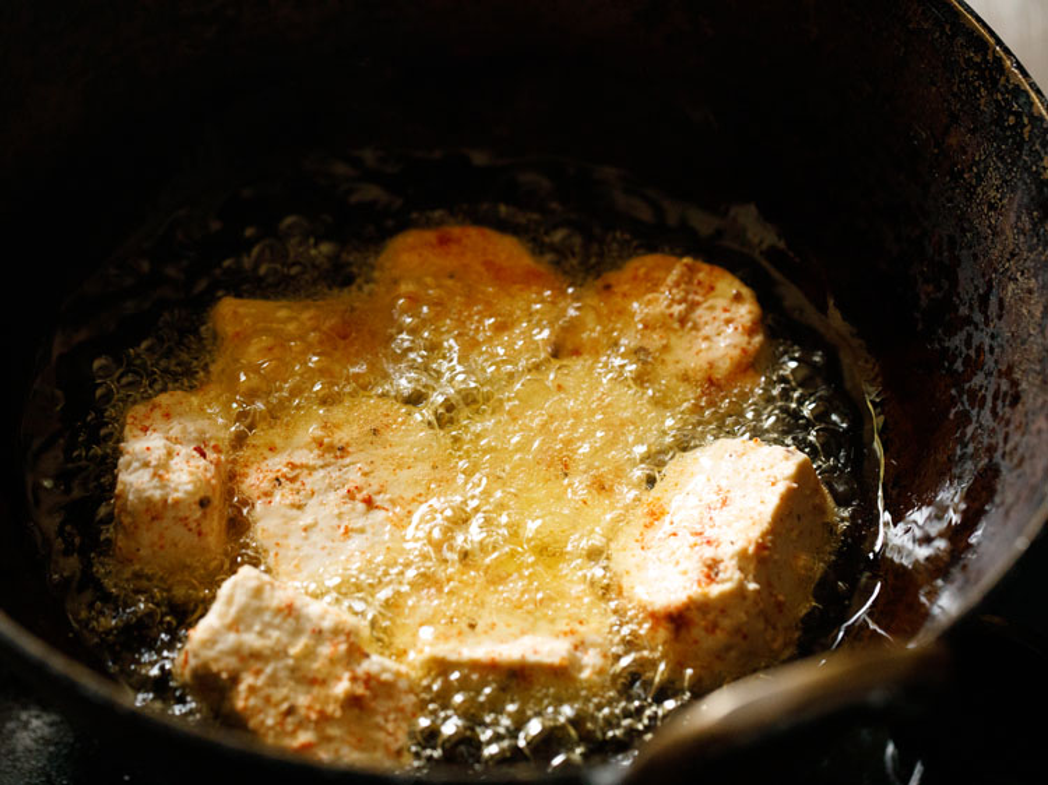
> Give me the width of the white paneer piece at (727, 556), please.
0.034 m
